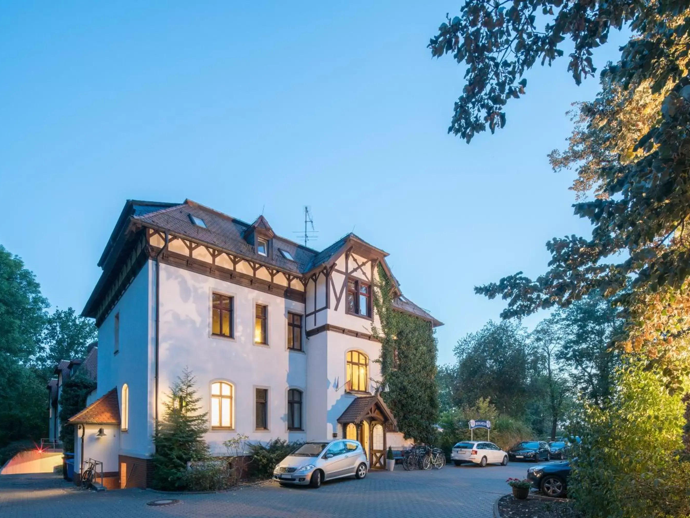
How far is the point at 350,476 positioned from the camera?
19.0 meters

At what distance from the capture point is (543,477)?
1492 cm

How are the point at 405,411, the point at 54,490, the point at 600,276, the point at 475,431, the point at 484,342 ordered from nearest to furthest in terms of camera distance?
the point at 600,276, the point at 54,490, the point at 405,411, the point at 475,431, the point at 484,342

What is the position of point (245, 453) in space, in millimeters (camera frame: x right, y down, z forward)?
(-3513, 6838, 19576)

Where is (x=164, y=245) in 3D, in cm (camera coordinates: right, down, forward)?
(-604, -46, 1863)

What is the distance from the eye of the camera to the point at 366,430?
2288cm

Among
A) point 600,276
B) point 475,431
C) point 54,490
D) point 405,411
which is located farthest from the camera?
point 475,431

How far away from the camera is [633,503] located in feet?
22.3

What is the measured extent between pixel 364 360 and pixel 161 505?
1192 centimetres

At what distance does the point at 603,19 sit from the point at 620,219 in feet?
6.95

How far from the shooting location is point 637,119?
909cm

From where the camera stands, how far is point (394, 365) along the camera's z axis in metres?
25.4

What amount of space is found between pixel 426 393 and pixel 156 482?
13.3m

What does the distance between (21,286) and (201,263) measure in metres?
27.0

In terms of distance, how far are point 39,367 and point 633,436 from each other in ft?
220

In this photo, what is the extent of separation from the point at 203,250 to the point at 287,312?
4.74 metres

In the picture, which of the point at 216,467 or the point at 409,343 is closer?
the point at 216,467

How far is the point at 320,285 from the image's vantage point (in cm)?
2343

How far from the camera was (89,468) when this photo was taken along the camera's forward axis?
19.2 metres

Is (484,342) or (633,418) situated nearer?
(633,418)

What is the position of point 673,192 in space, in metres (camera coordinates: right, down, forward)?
(2.78, -0.56, 4.75)

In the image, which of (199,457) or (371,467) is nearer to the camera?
(199,457)

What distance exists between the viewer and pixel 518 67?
6.42 metres
